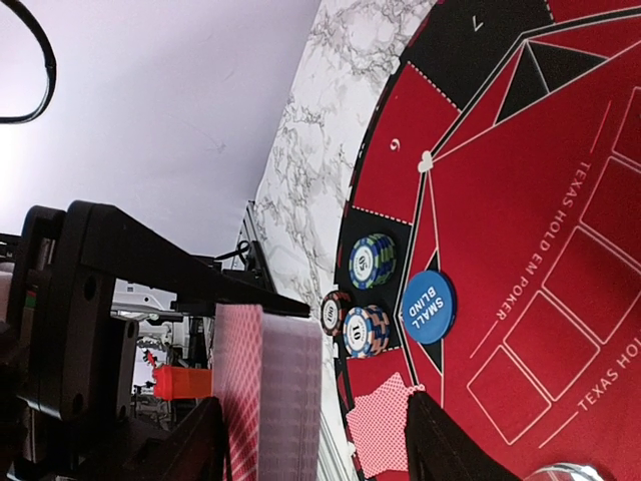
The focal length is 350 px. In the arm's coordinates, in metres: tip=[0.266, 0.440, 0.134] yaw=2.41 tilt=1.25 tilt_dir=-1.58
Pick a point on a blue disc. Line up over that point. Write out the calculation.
Blue disc: pixel (428, 296)
Where the gripper would land: (524, 372)
Gap right in the picture ≈ -0.064 m
Gap up in the picture ≈ 0.053 m
Picture right, in the arm's axes = (cos(yaw), sin(yaw)) = (cos(2.41), sin(2.41)) = (-0.744, 0.668)
Picture up, in the arm's axes = (-sin(yaw), cos(yaw)) = (-0.668, -0.744)
Move = gap right × picture right + gap up × picture up = -0.064 × (-0.744, 0.668) + 0.053 × (-0.668, -0.744) = (0.012, -0.082) m
Goal = tip + move = (0.266, 0.440) + (0.012, -0.082) = (0.278, 0.358) m
Length of the move = √(0.012² + (-0.082)²) = 0.083 m
Lined up already (within 0.02 m)? 0.083 ≥ 0.02, so no
